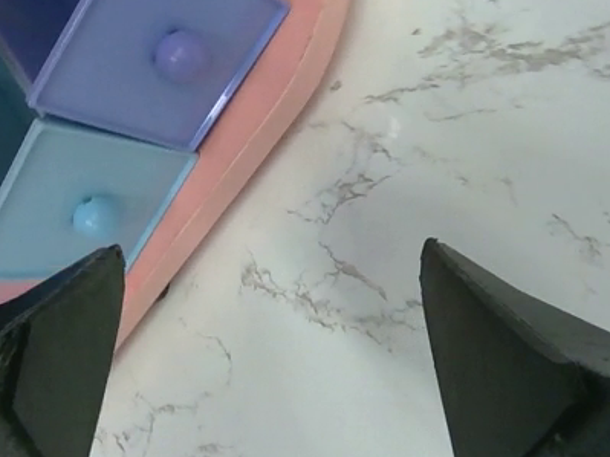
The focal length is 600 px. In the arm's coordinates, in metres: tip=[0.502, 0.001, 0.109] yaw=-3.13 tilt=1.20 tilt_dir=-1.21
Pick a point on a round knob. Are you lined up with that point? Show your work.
Round knob: at (182, 60)
Spot straight below the gripper: (443, 269)
Gap right in the picture: about -0.057 m
Gap up in the picture: about 0.073 m
Picture right, in the arm's axes = (cos(yaw), sin(yaw)) = (cos(-3.13), sin(-3.13)) = (-1.000, -0.012)
Picture up, in the arm's axes = (-sin(yaw), cos(yaw)) = (0.012, -1.000)
Move = gap right * picture right + gap up * picture up = -0.057 * (-1.000, -0.012) + 0.073 * (0.012, -1.000) = (0.058, -0.072) m
Goal = tip + move = (0.502, 0.001) + (0.058, -0.072) = (0.560, -0.071) m
Distance to move = sqrt(0.058^2 + (-0.072)^2) = 0.092 m
Lined up (within 0.02 m)? 0.092 >= 0.02, so no
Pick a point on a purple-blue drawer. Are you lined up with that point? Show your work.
Purple-blue drawer: at (127, 29)
Spot straight below the gripper: (443, 269)
Gap right in the picture: about -0.062 m
Gap up in the picture: about 0.080 m
Picture right, in the arm's axes = (cos(yaw), sin(yaw)) = (cos(-3.13), sin(-3.13)) = (-1.000, -0.012)
Picture up, in the arm's axes = (-sin(yaw), cos(yaw)) = (0.012, -1.000)
Move = gap right * picture right + gap up * picture up = -0.062 * (-1.000, -0.012) + 0.080 * (0.012, -1.000) = (0.063, -0.079) m
Goal = tip + move = (0.502, 0.001) + (0.063, -0.079) = (0.565, -0.078) m
Distance to move = sqrt(0.063^2 + (-0.079)^2) = 0.101 m
Lined up (within 0.02 m)? 0.101 >= 0.02, so no
